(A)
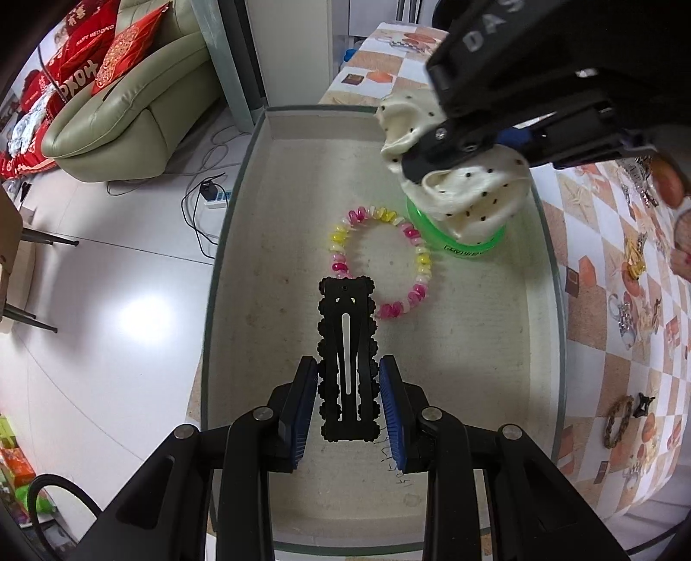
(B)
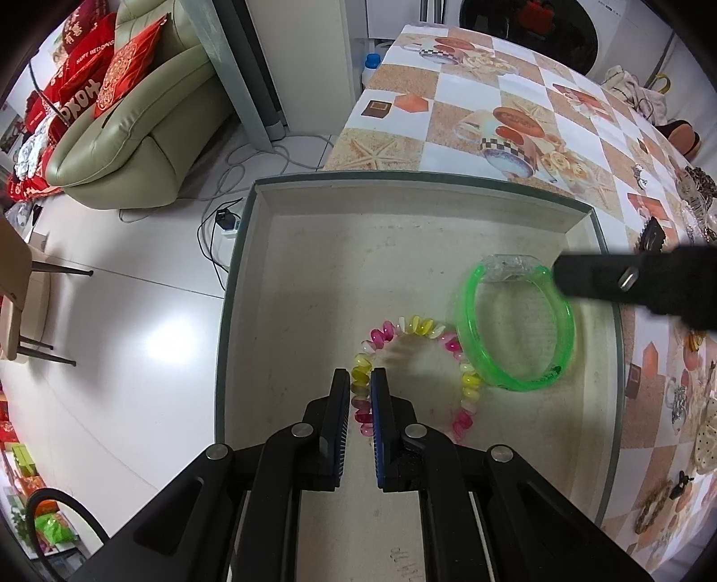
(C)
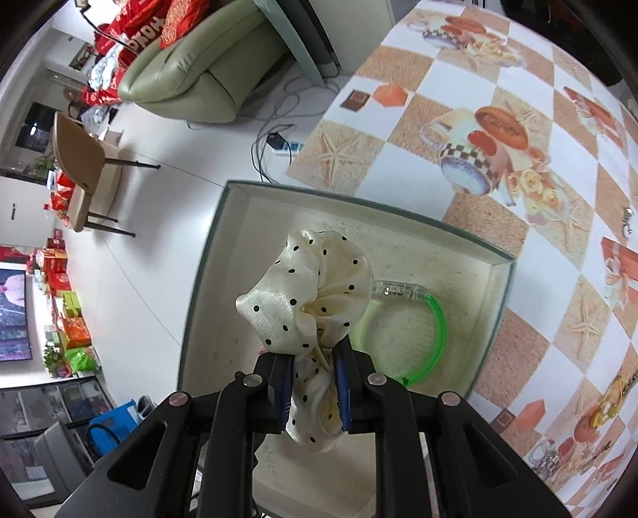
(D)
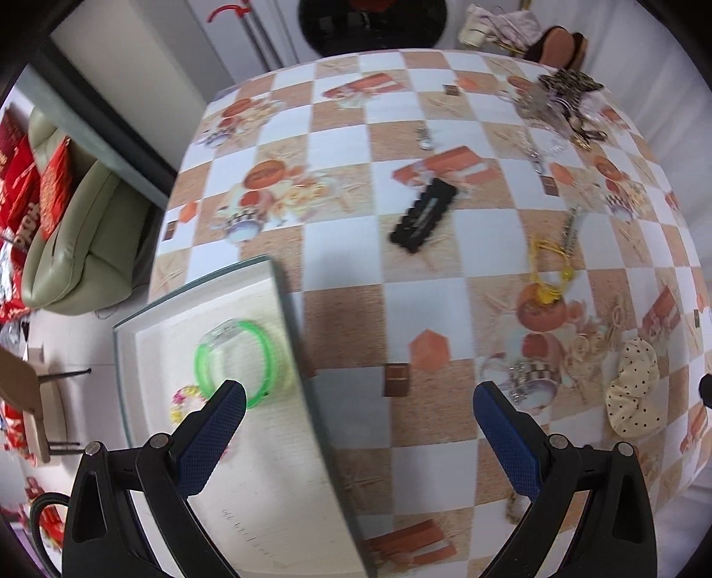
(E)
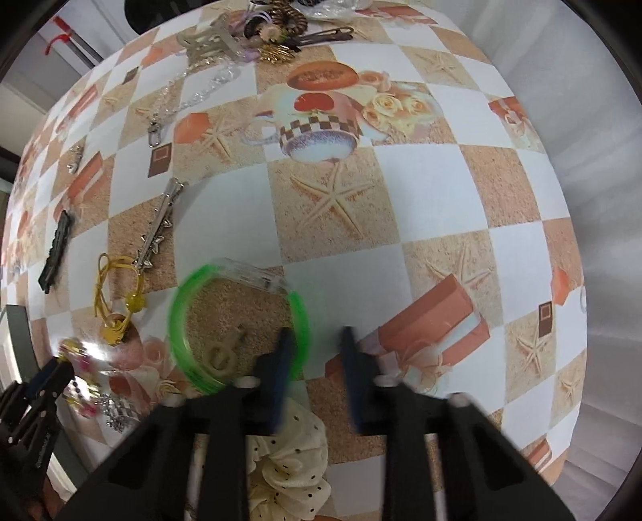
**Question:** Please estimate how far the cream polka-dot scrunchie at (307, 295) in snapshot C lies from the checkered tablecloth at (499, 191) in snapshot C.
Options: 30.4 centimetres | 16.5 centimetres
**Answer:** 16.5 centimetres

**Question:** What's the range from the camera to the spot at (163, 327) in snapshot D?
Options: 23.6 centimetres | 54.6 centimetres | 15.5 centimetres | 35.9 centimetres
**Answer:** 23.6 centimetres

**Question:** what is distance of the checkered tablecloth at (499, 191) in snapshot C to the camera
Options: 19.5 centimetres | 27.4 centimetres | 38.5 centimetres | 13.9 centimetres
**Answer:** 13.9 centimetres

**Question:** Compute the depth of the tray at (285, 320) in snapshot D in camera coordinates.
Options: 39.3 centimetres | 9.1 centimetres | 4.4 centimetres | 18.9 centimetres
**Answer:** 18.9 centimetres

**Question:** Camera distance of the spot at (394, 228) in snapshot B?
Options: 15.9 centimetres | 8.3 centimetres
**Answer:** 15.9 centimetres

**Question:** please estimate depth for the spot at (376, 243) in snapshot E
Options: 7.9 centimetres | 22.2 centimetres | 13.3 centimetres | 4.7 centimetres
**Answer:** 13.3 centimetres

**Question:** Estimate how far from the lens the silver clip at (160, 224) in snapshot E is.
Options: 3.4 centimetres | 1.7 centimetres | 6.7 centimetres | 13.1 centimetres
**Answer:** 13.1 centimetres

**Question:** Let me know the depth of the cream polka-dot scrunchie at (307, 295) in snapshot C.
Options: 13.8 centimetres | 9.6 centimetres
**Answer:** 9.6 centimetres

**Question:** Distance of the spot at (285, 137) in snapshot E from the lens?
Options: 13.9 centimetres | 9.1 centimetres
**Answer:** 13.9 centimetres

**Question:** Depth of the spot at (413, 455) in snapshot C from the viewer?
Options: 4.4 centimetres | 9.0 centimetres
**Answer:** 4.4 centimetres

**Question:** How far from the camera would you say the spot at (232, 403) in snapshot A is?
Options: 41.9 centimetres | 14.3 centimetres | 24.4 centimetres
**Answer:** 14.3 centimetres

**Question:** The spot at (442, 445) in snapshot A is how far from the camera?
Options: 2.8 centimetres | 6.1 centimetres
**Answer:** 6.1 centimetres

